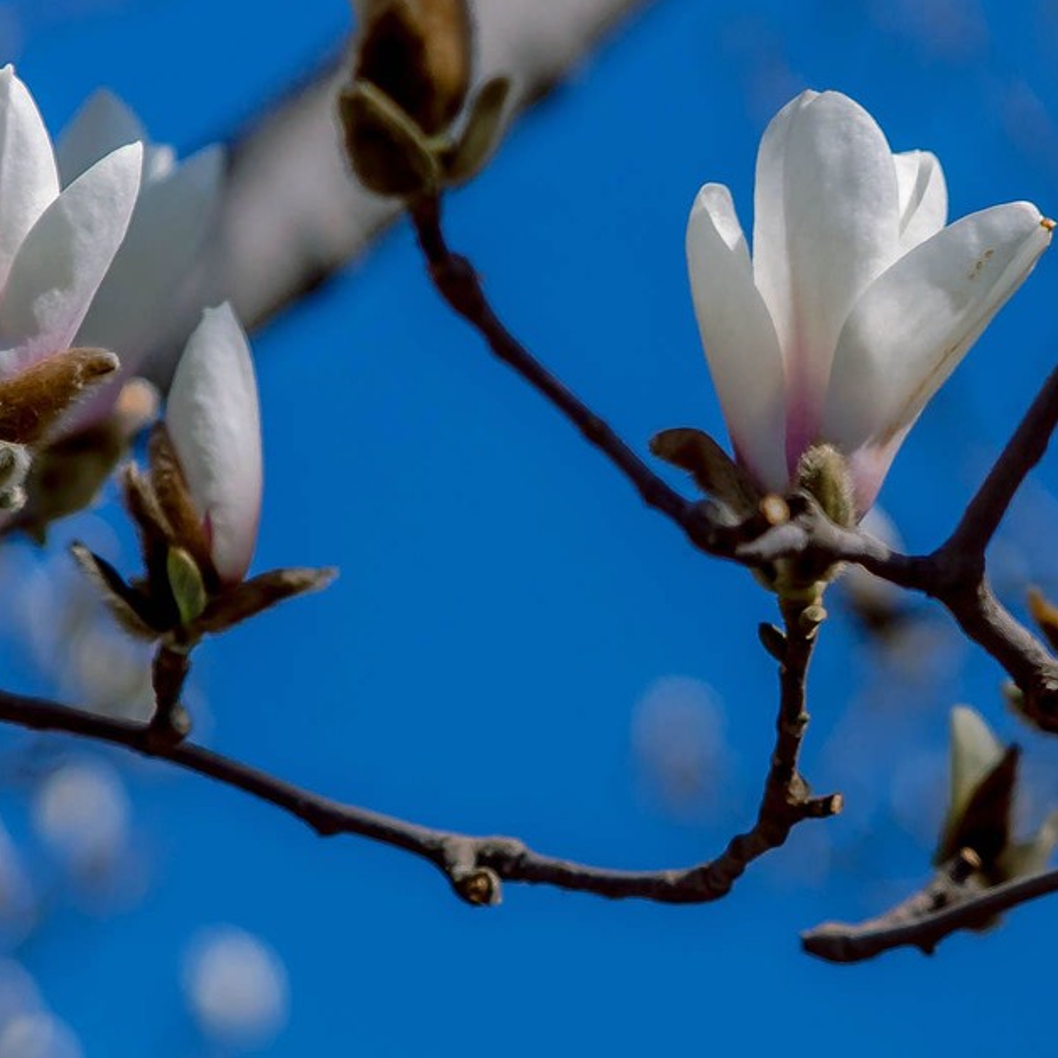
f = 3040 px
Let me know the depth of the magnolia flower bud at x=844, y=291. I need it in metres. 0.584 metres
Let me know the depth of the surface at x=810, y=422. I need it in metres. 0.586 metres
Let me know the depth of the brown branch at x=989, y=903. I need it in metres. 0.622 metres
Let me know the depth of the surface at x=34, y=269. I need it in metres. 0.594 metres
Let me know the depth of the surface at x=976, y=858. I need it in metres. 0.700 metres
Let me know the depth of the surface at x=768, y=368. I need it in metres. 0.582 metres
